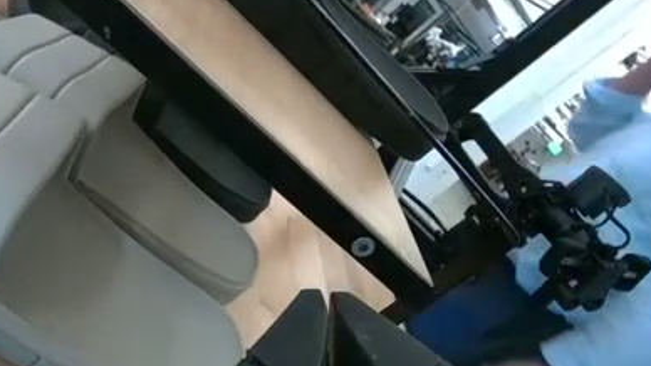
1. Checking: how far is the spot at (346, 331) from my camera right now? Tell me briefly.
The spot at (346, 331) is at a depth of 8.6 centimetres.
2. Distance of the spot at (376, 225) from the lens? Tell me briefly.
The spot at (376, 225) is at a depth of 17.9 centimetres.
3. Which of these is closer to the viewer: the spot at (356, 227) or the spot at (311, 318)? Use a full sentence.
Comparing how far the spot at (356, 227) and the spot at (311, 318) are from the camera, the nearer is the spot at (311, 318).
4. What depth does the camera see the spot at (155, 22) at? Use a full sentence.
The estimated depth of the spot at (155, 22) from the camera is 13.8 centimetres.
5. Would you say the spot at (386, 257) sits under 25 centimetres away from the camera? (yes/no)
Yes
